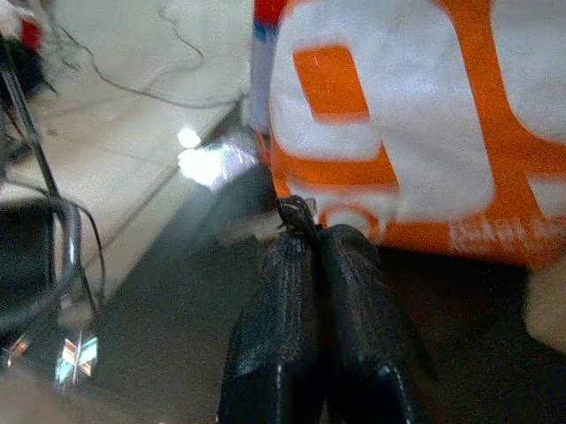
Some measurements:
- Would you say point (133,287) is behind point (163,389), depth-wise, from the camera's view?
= yes
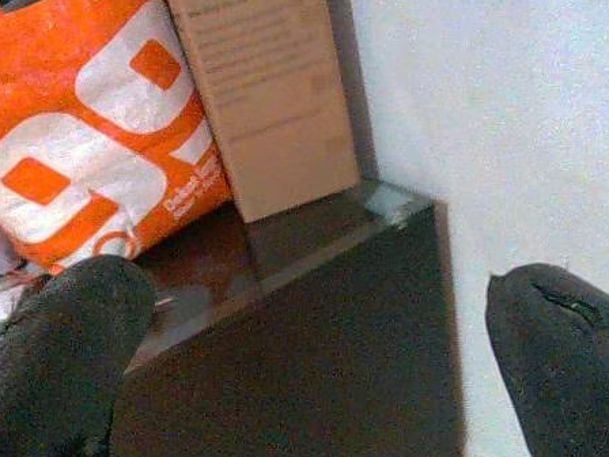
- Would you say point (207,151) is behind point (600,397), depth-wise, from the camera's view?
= yes
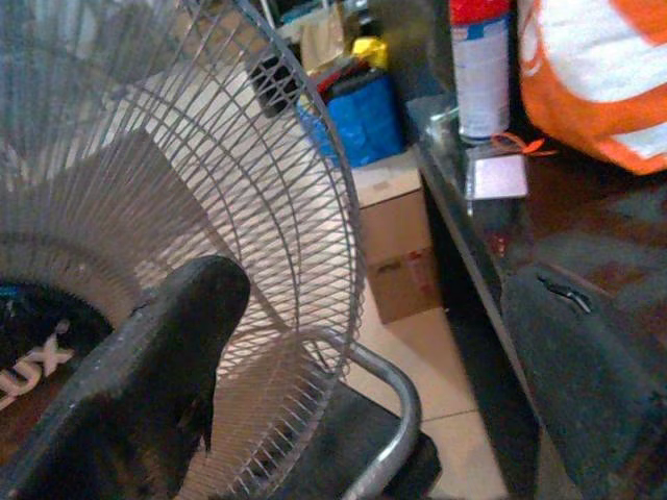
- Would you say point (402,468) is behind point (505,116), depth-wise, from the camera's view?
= no
